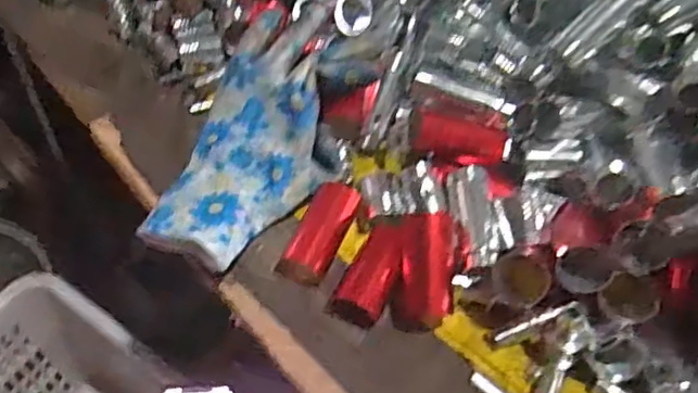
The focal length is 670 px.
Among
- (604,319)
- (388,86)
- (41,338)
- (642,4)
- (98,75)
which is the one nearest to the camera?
(604,319)

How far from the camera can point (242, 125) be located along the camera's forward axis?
1.504 ft

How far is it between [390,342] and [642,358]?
5.47 inches

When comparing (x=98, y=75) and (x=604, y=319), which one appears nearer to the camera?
(x=604, y=319)

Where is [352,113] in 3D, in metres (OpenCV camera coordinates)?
(0.001, -0.056, 0.459)

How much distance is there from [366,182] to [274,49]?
111 mm

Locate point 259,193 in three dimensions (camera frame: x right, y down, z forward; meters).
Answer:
(-0.059, -0.002, 0.441)

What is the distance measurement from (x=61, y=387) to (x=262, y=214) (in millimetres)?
628

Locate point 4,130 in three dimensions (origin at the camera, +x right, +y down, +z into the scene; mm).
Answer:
(-522, -100, 979)

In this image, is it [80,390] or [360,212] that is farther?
[80,390]

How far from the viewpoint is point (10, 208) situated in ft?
3.340

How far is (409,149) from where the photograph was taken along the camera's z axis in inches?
18.50

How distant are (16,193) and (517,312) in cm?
87.9

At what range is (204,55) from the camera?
0.521 meters

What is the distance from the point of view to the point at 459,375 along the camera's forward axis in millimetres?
399

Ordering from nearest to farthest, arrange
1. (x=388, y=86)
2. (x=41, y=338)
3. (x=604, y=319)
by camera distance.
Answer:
(x=604, y=319), (x=388, y=86), (x=41, y=338)

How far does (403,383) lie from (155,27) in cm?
33.8

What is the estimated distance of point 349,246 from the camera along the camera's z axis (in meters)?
0.443

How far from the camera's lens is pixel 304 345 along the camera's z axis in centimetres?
40.2

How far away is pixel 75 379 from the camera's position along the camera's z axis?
93.0cm

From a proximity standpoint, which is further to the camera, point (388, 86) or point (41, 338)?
point (41, 338)

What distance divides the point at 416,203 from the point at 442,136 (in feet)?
0.191

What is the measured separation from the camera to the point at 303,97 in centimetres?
43.7
